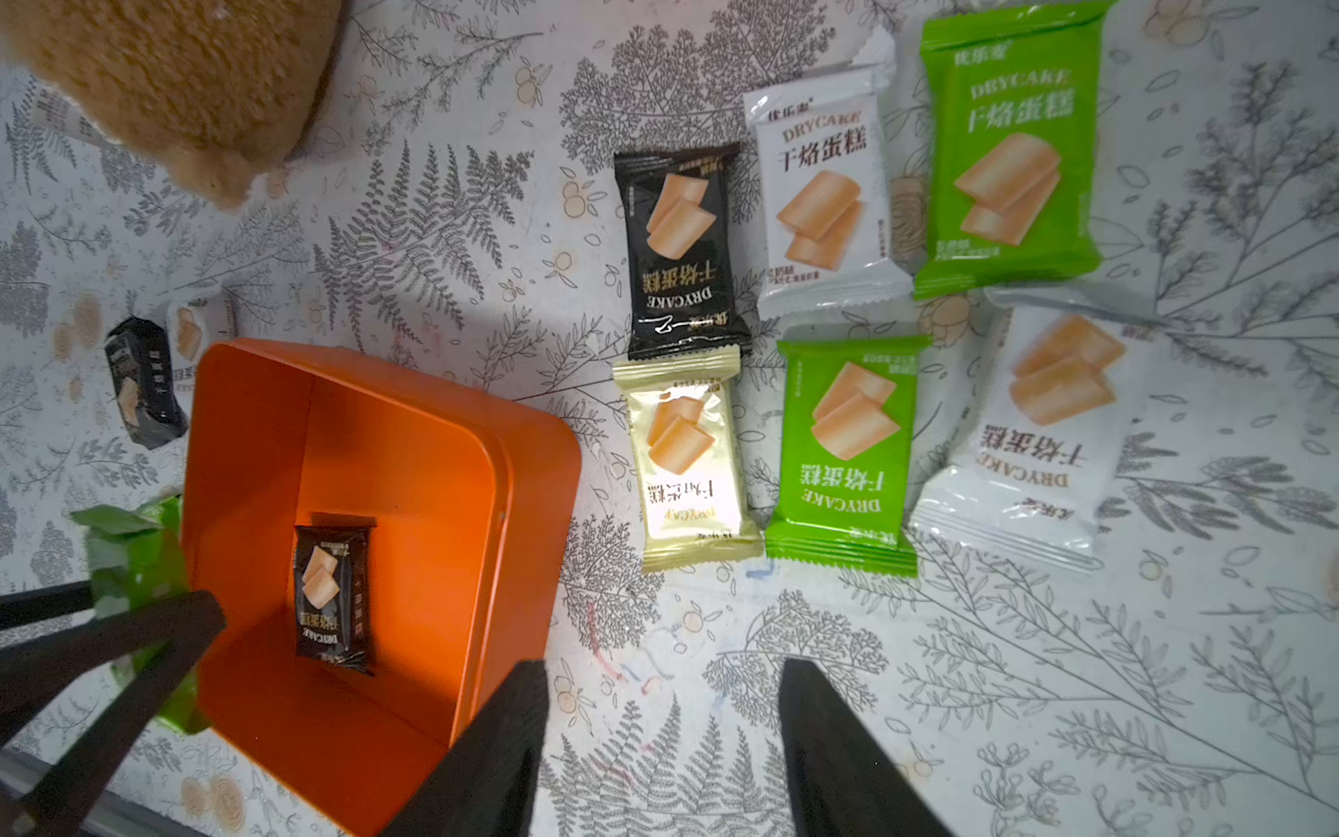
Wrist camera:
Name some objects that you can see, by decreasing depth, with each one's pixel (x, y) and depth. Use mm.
1. black snack packet: [137, 350]; 318 mm
2. white snack packet: [192, 326]; 297 mm
3. black snack packet: [330, 565]; 261 mm
4. orange plastic box: [469, 494]; 246 mm
5. brown plush toy: [218, 93]; 215 mm
6. black snack packet: [676, 204]; 189 mm
7. yellow snack packet: [680, 416]; 189 mm
8. white snack packet: [826, 202]; 170 mm
9. white snack packet: [1028, 471]; 154 mm

